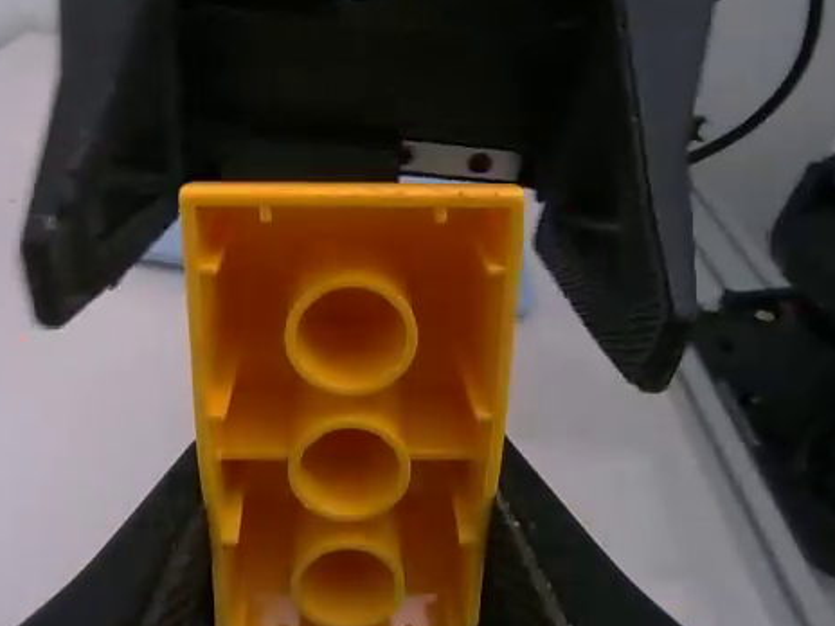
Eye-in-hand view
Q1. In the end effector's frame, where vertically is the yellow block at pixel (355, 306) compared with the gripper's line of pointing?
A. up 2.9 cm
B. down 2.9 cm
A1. A. up 2.9 cm

